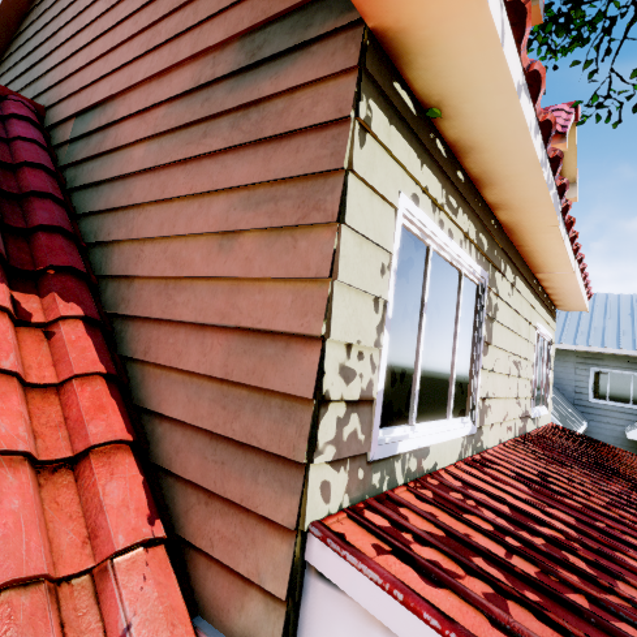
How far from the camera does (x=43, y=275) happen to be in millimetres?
2508

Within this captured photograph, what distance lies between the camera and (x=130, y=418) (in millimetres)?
2299

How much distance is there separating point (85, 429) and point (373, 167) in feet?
6.12

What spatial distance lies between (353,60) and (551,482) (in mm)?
3549

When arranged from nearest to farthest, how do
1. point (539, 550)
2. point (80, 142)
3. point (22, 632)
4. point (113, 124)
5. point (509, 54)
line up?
point (22, 632) → point (509, 54) → point (539, 550) → point (113, 124) → point (80, 142)

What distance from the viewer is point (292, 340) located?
72.1 inches

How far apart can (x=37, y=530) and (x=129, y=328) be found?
47.8 inches

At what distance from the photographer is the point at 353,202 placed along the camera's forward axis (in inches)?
72.5

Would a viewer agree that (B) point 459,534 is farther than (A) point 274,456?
Yes

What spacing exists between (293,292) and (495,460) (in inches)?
113

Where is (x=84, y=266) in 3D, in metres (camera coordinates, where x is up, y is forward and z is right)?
(0.36, 2.76, -1.62)

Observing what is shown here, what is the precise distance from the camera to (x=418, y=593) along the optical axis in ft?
4.93

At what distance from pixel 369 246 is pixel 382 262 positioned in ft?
0.50

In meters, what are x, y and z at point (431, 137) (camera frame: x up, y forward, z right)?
(1.14, 2.57, 0.70)

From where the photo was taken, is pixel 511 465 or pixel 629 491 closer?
pixel 511 465

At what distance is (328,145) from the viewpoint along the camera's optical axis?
1.87 m

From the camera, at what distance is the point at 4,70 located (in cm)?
508

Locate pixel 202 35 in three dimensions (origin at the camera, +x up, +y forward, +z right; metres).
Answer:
(1.87, 2.58, -0.77)

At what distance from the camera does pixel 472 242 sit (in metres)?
3.45

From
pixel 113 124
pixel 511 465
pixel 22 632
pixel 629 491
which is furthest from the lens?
pixel 629 491

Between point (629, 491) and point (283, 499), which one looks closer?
point (283, 499)

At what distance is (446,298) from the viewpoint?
3123 mm

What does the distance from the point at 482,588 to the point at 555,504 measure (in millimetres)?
1692
